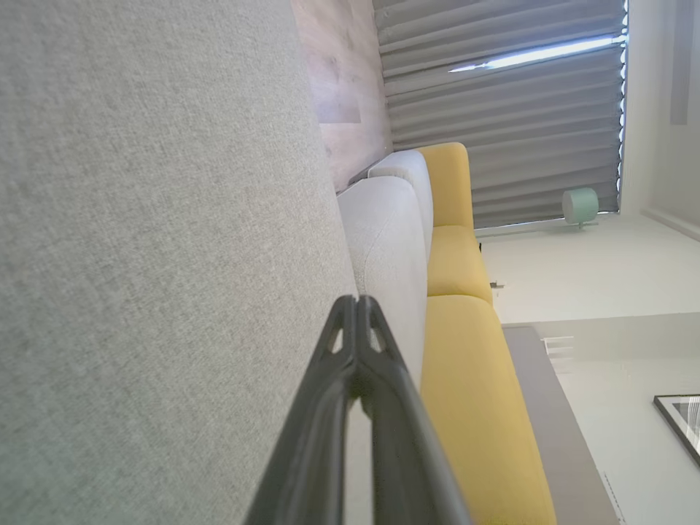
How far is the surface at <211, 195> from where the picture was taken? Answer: About 177 mm.
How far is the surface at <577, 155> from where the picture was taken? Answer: About 3227 mm.
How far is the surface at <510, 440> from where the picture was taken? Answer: About 904 mm.
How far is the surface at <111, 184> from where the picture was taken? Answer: About 127 mm.
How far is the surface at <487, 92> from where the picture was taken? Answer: About 3201 mm.
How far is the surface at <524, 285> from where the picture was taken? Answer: About 2320 mm.
